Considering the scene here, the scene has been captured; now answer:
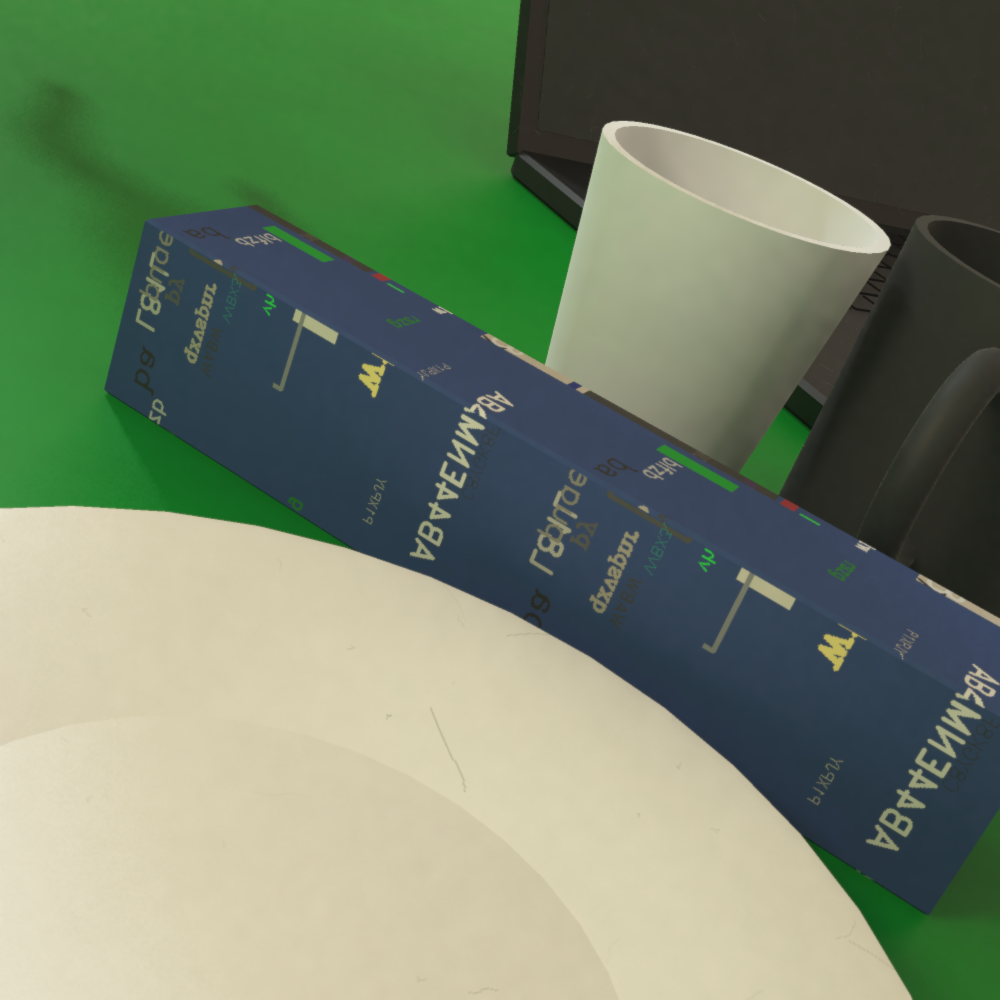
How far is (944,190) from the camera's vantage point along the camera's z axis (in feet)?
2.460

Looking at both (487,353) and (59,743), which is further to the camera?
(487,353)

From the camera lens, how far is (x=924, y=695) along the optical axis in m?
0.248

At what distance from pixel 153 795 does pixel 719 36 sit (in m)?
0.530

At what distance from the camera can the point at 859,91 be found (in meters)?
0.706

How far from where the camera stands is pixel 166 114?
0.515 m

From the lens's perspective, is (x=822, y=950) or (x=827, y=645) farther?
(x=827, y=645)

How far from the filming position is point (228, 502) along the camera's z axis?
0.299 metres

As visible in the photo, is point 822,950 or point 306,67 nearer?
point 822,950

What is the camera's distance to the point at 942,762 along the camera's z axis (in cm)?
24.9

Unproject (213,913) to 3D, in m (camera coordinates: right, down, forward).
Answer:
(-0.039, 0.057, 0.197)

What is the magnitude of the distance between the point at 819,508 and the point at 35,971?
9.15 inches

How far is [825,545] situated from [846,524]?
2.98 inches

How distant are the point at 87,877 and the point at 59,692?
3.6 cm

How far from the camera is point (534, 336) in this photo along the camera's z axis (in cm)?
44.8

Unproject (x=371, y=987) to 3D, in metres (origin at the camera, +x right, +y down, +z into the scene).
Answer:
(-0.018, 0.066, 0.195)

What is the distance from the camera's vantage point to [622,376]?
332 millimetres
